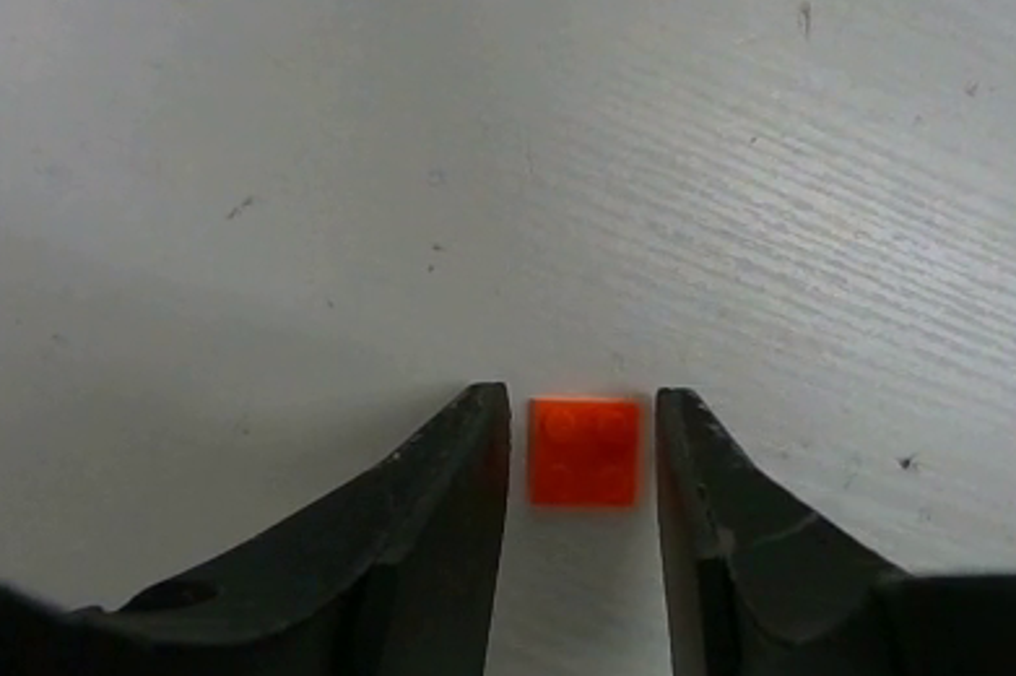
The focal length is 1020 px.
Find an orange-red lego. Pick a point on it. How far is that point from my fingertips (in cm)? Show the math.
Where the fingertips would meet: pixel (594, 409), depth ≈ 14.9 cm
Orange-red lego: pixel (585, 440), depth ≈ 15.5 cm
Forward = object depth − fingertip depth = 15.5 − 14.9 = 0.6 cm
Right of the fingertips ≈ -0.2 cm
Down from the fingertips ≈ 0.5 cm
Straight-line distance = √(forward² + right² + down²) = √(0.6² + (-0.2)² + 0.5²) = 0.8 cm
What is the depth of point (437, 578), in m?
0.09
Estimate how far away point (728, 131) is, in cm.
16.1
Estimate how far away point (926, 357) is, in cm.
16.5
